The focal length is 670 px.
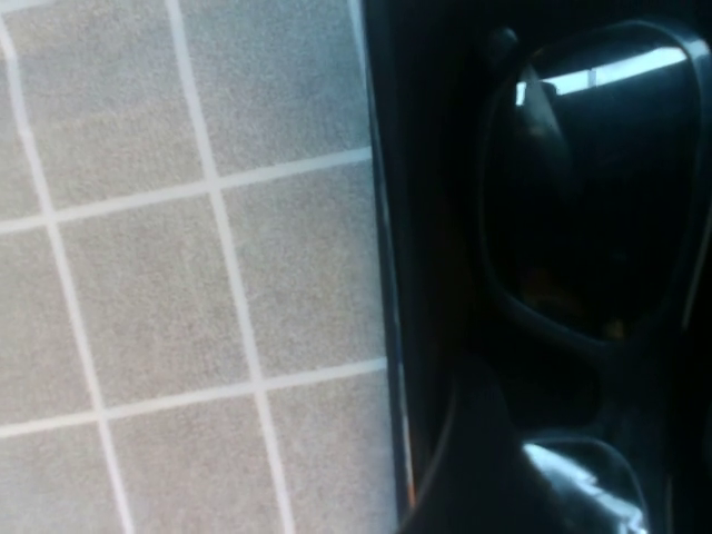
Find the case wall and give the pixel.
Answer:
(418, 221)

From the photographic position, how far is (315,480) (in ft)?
0.531

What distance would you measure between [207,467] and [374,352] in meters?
0.050

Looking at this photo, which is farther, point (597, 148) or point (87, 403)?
point (87, 403)

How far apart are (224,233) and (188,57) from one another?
40mm

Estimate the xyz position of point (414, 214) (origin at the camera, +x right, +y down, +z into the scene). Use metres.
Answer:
(0.015, -0.013, 0.145)

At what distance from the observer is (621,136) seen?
14.0 cm

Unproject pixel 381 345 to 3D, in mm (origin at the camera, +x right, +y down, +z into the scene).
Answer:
(8, 17, 157)

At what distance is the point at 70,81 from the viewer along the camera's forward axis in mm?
155

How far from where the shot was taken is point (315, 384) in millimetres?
159

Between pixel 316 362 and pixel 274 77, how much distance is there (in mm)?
66

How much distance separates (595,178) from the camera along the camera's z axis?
14.1 centimetres

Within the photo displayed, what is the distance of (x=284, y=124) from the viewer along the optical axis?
152 millimetres

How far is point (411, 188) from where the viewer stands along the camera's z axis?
0.144 meters

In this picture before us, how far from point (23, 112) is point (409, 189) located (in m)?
0.091

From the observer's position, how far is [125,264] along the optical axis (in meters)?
0.159

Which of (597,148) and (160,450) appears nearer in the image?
(597,148)
